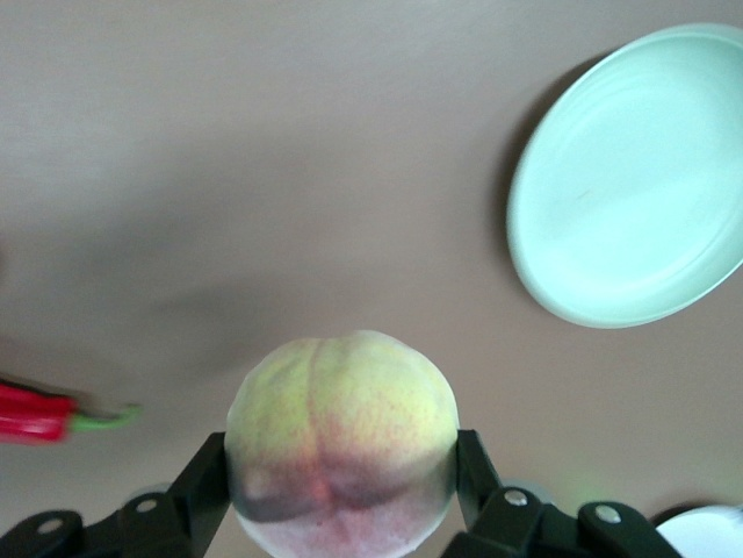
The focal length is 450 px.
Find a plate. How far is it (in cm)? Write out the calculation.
Location: (625, 217)
Edges: (625, 45), (625, 326)
Size in pixels = 326 − 45 = 281 px
True size ≈ 22.3 cm
Distance from the camera = focal length × true size / size in pixels = 450 × 22.3 / 281 = 35.7 cm
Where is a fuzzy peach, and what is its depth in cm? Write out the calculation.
Location: (344, 423)
Edges: (225, 444), (454, 444)
Size in pixels = 454 − 225 = 229 px
True size ≈ 7.4 cm
Distance from the camera = focal length × true size / size in pixels = 450 × 7.4 / 229 = 14.5 cm
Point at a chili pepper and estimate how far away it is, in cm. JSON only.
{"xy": [37, 417], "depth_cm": 35.4}
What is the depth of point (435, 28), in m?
0.30
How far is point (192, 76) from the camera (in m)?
0.29
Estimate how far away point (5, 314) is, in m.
0.34
